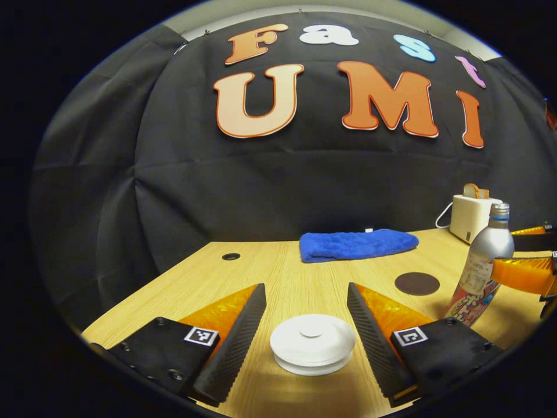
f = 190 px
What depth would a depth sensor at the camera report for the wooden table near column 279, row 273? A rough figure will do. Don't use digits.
forty-one centimetres
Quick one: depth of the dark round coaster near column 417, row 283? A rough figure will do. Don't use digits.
twenty-five centimetres
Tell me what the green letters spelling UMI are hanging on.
A black curtain, but those letters are orange and peach, not green.
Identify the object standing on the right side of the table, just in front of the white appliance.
It is a bottle with a silvery upper part and a colorful lower part.
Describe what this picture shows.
A gripper with two black and orange fingers reaches over a light wooden table holding a round white object, a blue cloth, a bottle and a white appliance, with colorful letters on a black curtain behind.
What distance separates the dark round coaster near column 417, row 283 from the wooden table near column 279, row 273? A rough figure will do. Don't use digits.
thirty centimetres
